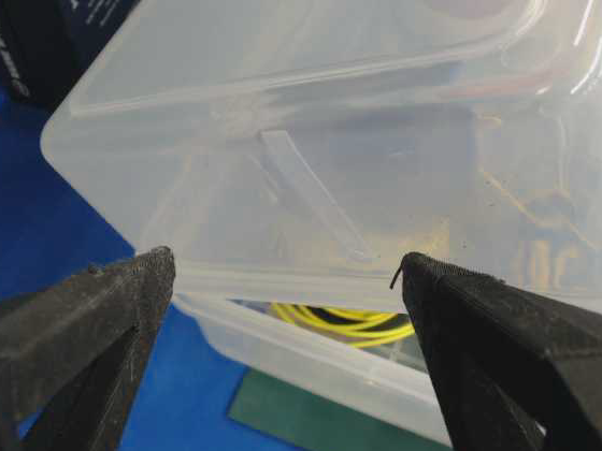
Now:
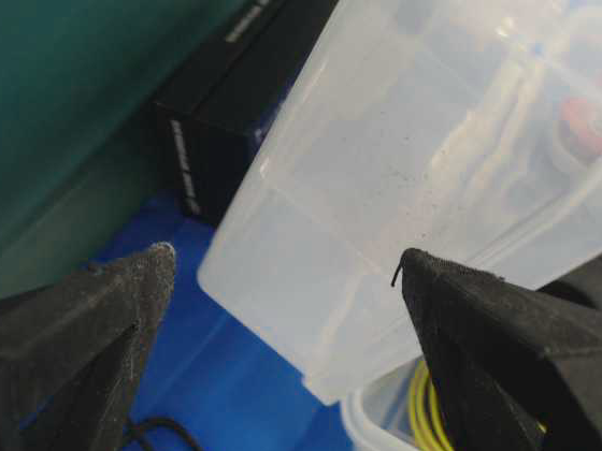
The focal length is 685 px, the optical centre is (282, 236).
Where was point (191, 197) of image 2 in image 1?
[17, 78]
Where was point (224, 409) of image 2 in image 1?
hidden
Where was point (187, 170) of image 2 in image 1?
[3, 46]
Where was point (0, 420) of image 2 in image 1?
on the gripper
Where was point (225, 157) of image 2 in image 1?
[39, 27]
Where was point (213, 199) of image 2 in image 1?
[39, 78]
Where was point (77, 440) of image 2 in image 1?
on the gripper
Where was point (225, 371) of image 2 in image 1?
[71, 261]
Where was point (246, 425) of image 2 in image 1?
hidden
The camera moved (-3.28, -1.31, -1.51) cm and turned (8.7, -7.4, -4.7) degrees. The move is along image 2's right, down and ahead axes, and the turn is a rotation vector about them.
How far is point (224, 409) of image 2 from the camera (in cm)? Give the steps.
In image 1: hidden, so can't triangulate
Estimated depth ≈ 34.3 cm
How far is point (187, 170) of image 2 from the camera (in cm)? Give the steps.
In image 1: (3, 46)
Lens distortion: small
With the camera's turn undone = (3, 46) rotated by (-8.7, 7.4, 4.7) degrees = (119, 143)
Parallax in x = 119 - 187 = -68 px
Pixels from centre = 119 - 282 = -163 px
Depth = (focal length × move right - pixels from centre × move ahead) / parallax = (685 × (-3.28) - (-163) × (-1.51)) / (-68) = (-2246.8 - 246.13) / (-68) = -2492.93 / (-68) = 36.7 cm
